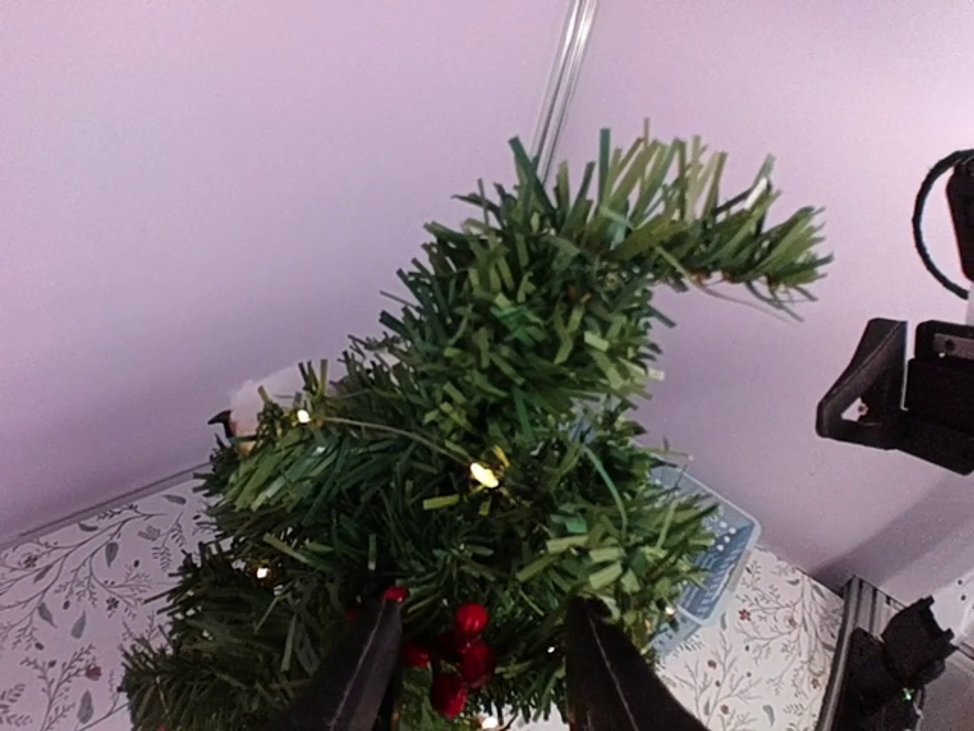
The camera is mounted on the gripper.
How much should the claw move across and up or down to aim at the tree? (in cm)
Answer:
right: 0.8 centimetres / up: 3.8 centimetres
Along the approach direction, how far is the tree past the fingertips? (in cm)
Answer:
2.7 centimetres
